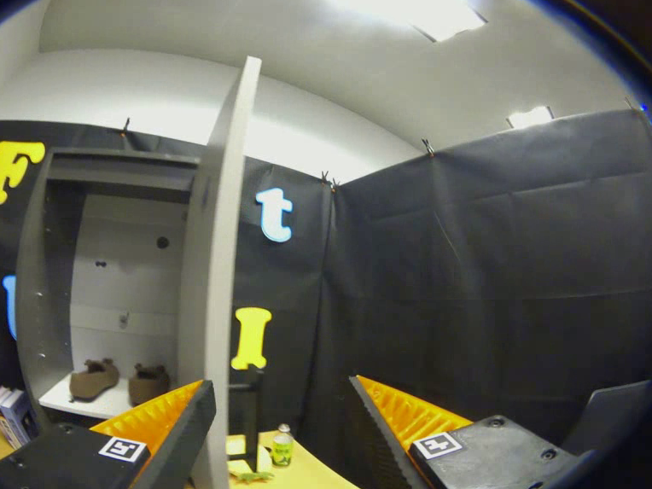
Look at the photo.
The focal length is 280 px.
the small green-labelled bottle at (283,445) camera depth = 527 mm.
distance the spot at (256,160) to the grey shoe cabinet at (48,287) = 1146 mm.
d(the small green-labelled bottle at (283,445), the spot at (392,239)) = 942 mm.
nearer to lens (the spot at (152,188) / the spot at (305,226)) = The spot at (152,188).
